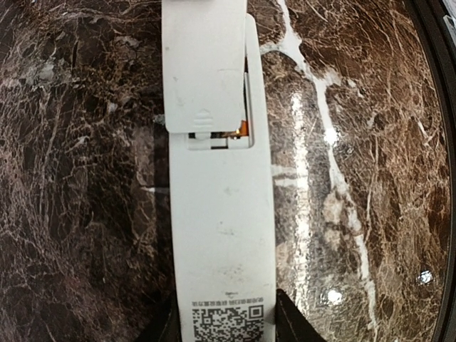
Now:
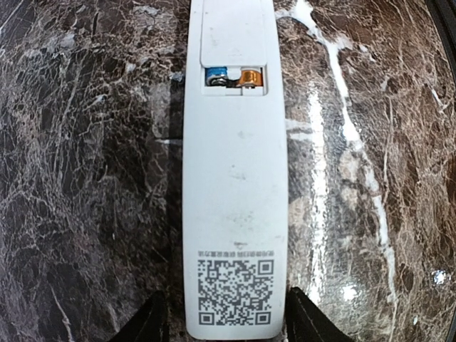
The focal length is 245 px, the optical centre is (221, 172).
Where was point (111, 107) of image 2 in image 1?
[94, 151]
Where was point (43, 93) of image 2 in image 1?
[24, 130]
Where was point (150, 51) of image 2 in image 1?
[132, 90]
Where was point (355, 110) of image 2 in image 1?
[340, 151]
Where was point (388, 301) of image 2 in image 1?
[369, 328]
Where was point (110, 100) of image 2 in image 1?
[93, 142]
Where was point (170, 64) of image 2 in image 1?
[153, 105]
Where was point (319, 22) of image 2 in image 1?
[308, 56]
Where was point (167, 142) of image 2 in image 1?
[152, 190]
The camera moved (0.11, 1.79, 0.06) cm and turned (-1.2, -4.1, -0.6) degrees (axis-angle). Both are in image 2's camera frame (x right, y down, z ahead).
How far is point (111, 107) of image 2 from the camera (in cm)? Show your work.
Same point in image 1: (94, 151)
Lens distortion: too large to triangulate
Depth by eye ≈ 10.3 cm
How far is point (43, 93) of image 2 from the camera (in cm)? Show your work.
Same point in image 1: (24, 130)
Lens distortion: too large to triangulate
Depth by eye ≈ 10.5 cm
